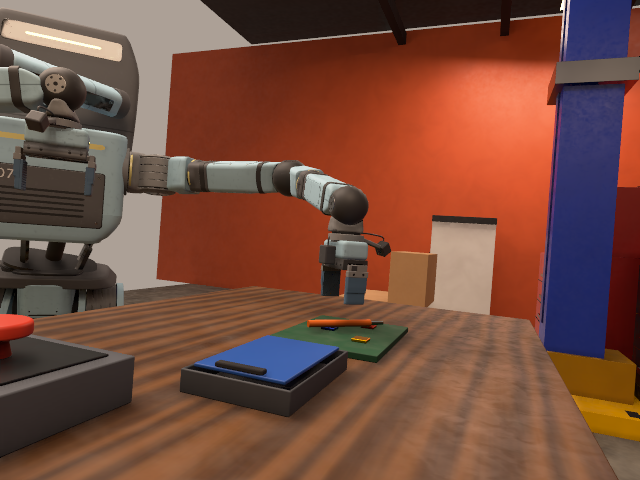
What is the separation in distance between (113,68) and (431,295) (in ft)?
8.69

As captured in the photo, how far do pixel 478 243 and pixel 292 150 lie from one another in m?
3.67

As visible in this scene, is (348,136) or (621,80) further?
(348,136)

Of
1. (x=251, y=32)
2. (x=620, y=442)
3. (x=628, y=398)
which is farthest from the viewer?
(x=251, y=32)

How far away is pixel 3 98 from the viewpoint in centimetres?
74.2

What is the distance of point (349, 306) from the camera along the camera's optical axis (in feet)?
4.16

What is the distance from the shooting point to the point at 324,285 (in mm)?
904

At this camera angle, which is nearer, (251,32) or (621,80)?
(621,80)

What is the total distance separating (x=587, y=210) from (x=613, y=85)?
0.84 m

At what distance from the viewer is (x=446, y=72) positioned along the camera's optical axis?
676.8 centimetres

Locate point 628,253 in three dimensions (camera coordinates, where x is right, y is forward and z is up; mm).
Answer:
(2395, 3445, -105)

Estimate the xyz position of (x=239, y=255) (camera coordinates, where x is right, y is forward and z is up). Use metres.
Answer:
(-1.451, 8.001, -0.279)

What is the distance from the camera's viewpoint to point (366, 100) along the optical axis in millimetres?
7213

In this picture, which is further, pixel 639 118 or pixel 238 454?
pixel 639 118

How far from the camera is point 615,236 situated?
347.9 cm

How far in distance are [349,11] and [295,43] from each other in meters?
1.23

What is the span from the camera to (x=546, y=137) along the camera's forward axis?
625.6cm

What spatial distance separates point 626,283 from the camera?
3404 millimetres

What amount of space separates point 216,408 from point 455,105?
6962mm

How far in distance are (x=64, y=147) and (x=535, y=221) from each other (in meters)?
6.53

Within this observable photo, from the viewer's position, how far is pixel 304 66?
7.62m

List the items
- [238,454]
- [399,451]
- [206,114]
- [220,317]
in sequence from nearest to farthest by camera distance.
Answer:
[238,454], [399,451], [220,317], [206,114]

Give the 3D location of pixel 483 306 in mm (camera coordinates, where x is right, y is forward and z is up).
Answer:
(1974, 5359, -803)
